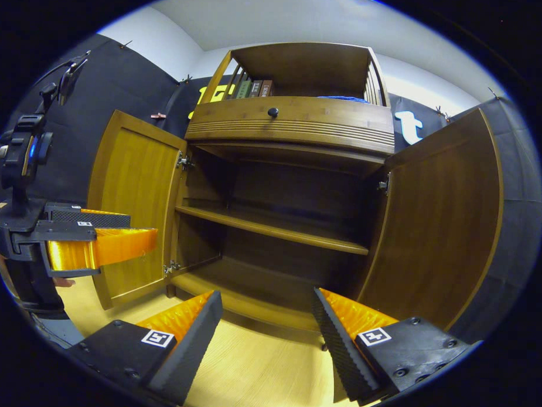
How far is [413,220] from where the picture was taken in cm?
21.4

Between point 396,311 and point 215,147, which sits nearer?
point 396,311

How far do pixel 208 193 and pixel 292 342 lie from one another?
2.153 ft

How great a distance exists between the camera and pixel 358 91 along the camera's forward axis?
687 mm

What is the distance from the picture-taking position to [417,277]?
0.537 feet

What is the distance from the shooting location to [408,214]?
23.2 centimetres

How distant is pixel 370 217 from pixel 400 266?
211mm

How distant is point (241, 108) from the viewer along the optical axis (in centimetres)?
44.7

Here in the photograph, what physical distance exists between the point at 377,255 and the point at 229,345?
464mm

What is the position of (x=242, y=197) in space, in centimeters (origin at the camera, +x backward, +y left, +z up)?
(-85.0, 13.1, 3.2)

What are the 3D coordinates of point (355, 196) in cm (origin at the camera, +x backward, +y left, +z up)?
(-74.2, -35.9, 3.7)

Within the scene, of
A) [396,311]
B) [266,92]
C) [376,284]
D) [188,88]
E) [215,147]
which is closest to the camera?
[396,311]

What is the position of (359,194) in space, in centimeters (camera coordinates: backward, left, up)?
(-73.8, -37.8, 4.6)

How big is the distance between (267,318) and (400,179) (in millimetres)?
509

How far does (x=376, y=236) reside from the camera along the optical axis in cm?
34.3

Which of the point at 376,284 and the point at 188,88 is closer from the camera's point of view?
the point at 376,284

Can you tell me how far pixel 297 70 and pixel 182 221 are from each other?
87.5 centimetres

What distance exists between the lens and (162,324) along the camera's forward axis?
7.6 centimetres

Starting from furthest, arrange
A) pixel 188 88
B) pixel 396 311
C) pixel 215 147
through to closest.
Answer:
pixel 188 88, pixel 215 147, pixel 396 311

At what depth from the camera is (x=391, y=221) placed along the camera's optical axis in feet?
0.964

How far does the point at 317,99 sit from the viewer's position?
1.281ft

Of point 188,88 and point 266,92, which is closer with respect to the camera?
point 266,92

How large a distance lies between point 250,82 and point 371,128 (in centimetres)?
65.3
